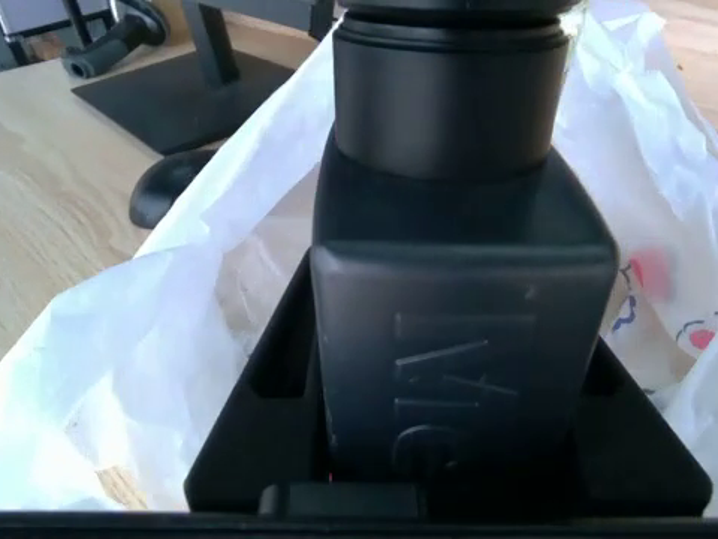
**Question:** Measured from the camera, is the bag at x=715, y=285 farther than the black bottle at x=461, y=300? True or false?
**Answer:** true

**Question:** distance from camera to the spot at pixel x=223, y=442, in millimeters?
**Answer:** 72 millimeters or so.

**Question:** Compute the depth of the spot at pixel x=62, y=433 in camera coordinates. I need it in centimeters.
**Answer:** Somewhere near 14.8 centimeters.

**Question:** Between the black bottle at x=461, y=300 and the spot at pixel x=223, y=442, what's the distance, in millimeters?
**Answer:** ~41 millimeters

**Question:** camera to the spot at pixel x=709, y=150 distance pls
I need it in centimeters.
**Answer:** Around 21.2 centimeters.

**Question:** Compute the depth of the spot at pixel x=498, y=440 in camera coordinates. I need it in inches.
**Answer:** 2.7 inches.

